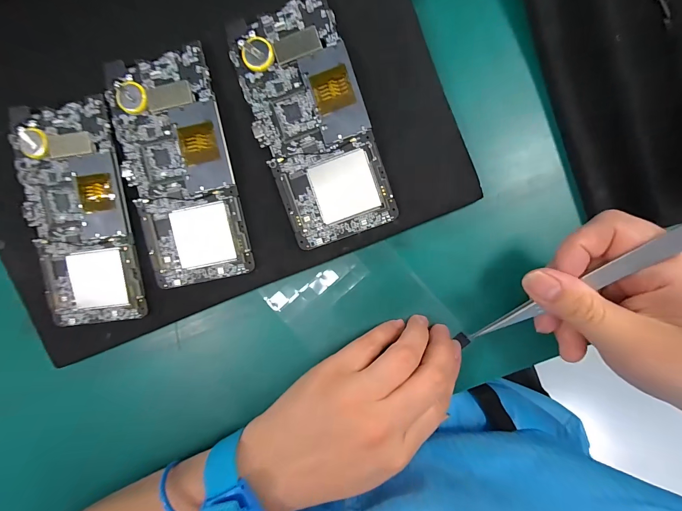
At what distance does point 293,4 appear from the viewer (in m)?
0.195

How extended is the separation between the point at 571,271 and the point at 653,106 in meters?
0.113

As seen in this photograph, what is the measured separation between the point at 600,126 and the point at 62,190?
1.188 feet

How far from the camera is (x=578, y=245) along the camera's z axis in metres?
0.159

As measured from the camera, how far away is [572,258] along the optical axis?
0.161 m

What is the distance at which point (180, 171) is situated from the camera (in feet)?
0.691

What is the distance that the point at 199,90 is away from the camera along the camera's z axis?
20.3 cm

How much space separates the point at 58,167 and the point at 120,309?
0.345ft

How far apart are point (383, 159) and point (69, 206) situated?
0.726 feet

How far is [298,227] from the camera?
8.38 inches

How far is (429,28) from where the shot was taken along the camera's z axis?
0.225m

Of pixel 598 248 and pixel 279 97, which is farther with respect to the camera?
pixel 279 97

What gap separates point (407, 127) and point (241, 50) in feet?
0.388

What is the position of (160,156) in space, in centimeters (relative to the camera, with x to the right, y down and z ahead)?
(-12.4, -6.8, 21.1)

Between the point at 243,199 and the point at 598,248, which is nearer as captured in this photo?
the point at 598,248

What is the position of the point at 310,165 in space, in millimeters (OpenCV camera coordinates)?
(-21, -61, 208)

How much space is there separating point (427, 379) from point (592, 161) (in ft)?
0.583

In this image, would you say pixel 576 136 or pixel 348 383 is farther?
pixel 576 136

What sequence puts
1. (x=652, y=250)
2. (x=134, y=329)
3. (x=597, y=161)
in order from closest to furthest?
(x=652, y=250)
(x=597, y=161)
(x=134, y=329)

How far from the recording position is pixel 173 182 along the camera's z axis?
0.213m

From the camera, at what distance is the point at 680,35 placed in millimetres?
164

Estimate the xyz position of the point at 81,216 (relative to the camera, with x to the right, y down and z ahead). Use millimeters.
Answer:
(-183, -27, 216)

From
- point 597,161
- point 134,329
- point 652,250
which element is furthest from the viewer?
point 134,329
